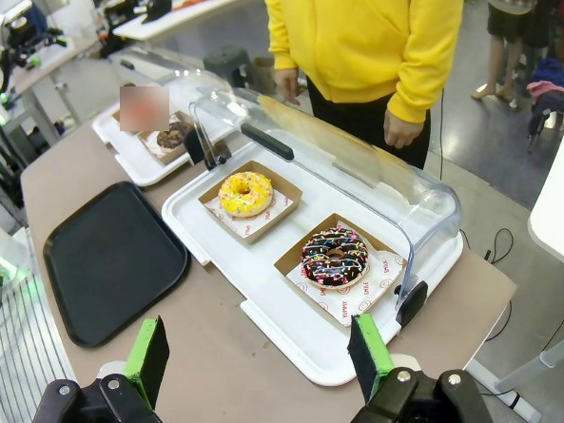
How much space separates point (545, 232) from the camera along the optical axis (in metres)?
0.464

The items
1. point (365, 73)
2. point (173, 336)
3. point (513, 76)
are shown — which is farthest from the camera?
point (513, 76)

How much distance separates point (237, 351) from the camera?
47.2cm

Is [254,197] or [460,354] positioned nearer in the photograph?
[460,354]

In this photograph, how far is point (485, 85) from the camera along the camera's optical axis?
189.1 centimetres

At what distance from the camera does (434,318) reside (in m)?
0.428

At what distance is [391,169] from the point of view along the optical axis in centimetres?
38.3

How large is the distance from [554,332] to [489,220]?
599mm

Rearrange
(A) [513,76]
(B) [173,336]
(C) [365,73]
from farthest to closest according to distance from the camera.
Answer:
1. (A) [513,76]
2. (C) [365,73]
3. (B) [173,336]

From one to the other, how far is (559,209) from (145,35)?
1851 mm

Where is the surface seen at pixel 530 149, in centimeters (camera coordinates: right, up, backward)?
(136.0, 34.5, -154.1)

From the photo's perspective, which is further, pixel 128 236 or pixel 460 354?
pixel 128 236

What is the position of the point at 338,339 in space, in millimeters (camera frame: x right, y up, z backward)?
(73, -166, -425)

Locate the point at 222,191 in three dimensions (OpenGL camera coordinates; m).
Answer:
(-0.101, 0.034, -0.578)

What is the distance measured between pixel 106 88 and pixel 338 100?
3025 millimetres

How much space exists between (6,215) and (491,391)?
286.8 cm

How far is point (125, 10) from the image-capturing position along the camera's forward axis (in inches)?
110.19

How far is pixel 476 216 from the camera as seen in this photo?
143.4 cm

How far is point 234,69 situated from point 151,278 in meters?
1.952

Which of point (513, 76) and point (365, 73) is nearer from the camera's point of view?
point (365, 73)

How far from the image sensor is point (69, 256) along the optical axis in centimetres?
61.2

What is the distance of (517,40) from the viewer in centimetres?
155.0

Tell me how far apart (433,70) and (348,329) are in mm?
467
